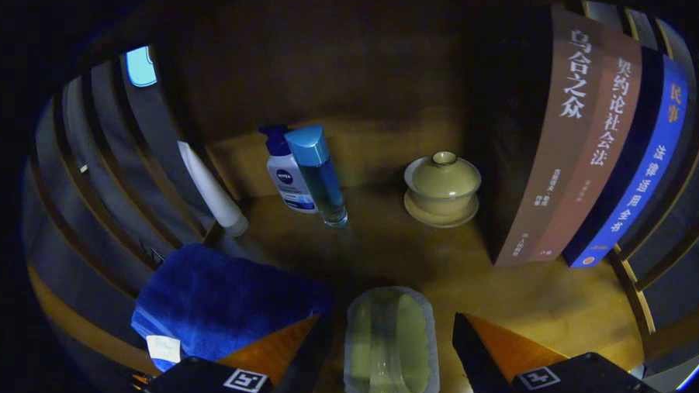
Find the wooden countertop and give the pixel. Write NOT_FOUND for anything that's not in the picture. 558,304
